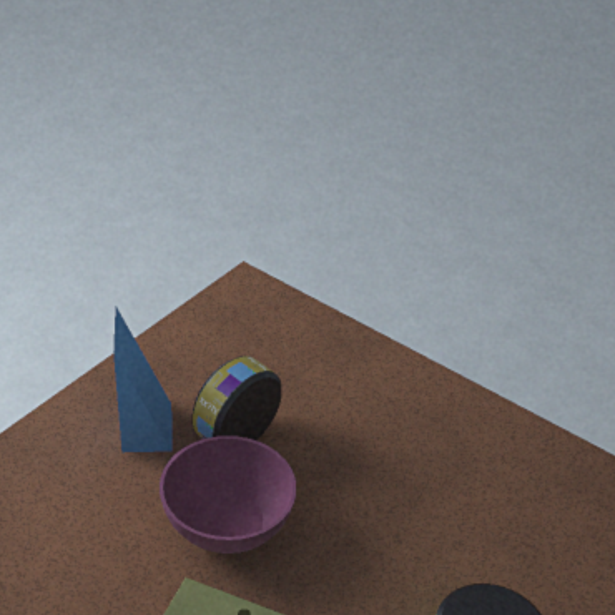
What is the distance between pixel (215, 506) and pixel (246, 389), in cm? 10.4 centimeters
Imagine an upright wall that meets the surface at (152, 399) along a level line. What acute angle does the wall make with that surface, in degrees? 20 degrees
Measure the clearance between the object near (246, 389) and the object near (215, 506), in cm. 0.6 centimeters
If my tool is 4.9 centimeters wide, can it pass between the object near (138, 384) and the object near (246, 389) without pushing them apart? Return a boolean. false
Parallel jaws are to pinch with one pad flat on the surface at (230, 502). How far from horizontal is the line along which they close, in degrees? 87 degrees
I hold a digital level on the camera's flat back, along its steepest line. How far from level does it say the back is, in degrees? 51 degrees
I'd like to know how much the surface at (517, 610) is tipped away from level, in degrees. 0 degrees
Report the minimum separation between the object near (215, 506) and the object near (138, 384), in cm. 4.9 centimeters
